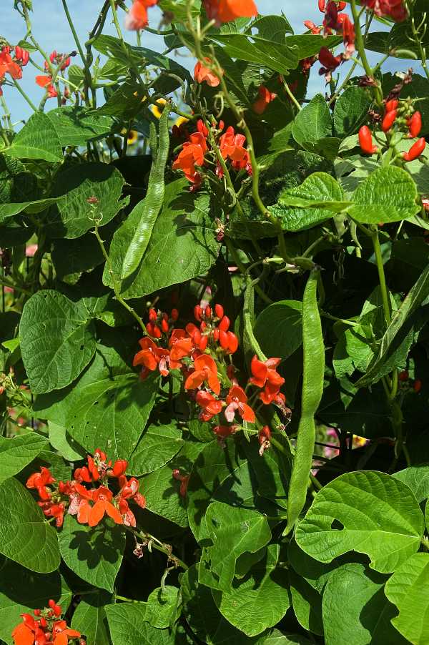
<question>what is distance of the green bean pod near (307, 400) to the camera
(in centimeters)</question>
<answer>Approximately 71 cm.</answer>
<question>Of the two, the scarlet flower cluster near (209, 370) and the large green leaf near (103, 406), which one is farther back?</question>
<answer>The large green leaf.</answer>
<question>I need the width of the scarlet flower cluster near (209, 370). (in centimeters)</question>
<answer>Approximately 12 cm.</answer>
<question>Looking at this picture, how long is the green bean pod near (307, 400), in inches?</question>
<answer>Approximately 7 in.</answer>
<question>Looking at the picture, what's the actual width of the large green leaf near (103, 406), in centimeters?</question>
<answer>Approximately 10 cm.</answer>
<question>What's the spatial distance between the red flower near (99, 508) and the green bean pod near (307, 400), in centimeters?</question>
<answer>Approximately 22 cm.</answer>
